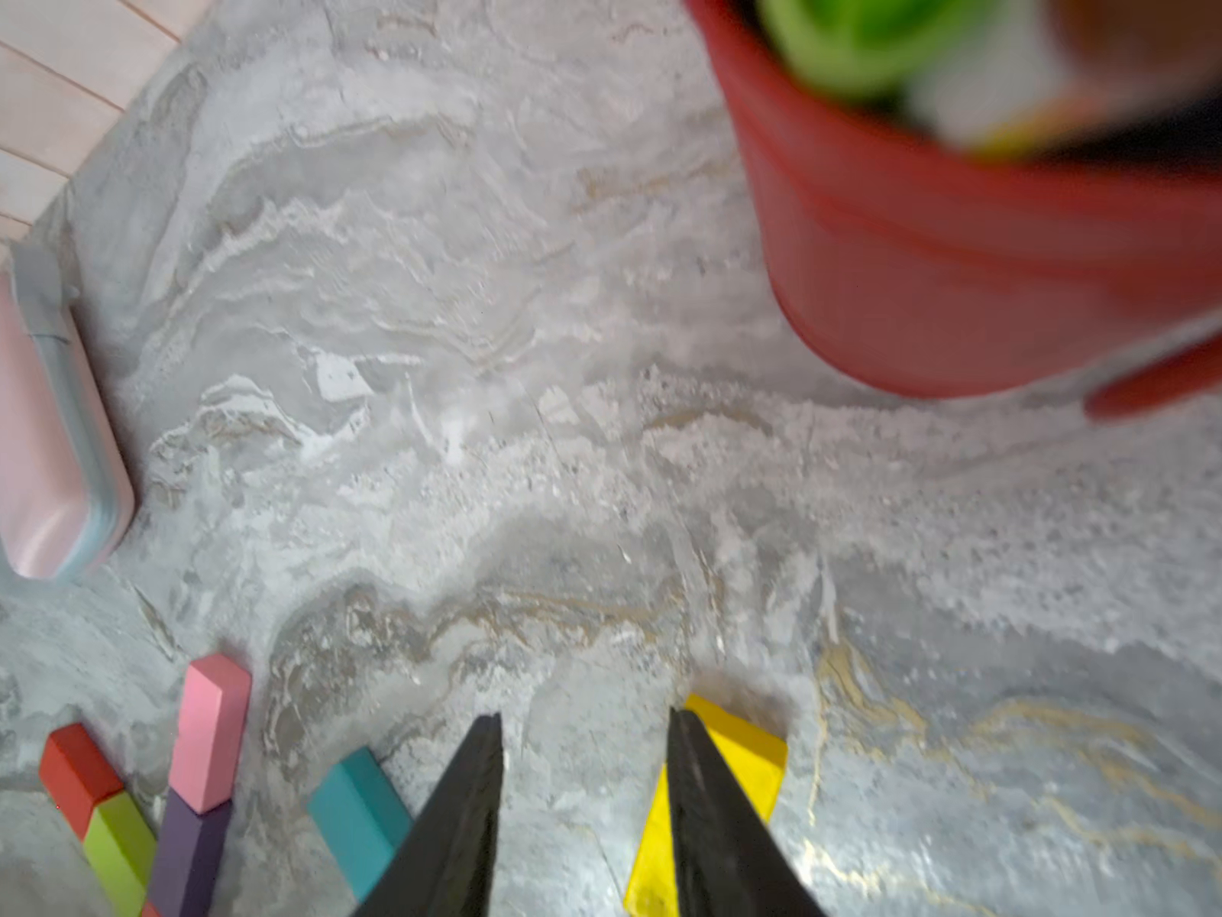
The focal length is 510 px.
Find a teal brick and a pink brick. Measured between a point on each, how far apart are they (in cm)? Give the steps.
Teal brick: at (361, 816), depth ~ 19.8 cm
Pink brick: at (218, 682), depth ~ 24.1 cm
Offset in the image plane ~ 9.1 cm
Depth offset = 24.1 - 19.8 = 4.3 cm
Distance = sqrt(offset in the image plane**2 + depth offset**2) = sqrt(9.1**2 + 4.3**2) = 10.1 cm
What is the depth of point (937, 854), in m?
0.13
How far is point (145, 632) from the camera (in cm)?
29.0
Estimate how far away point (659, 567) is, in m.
0.17
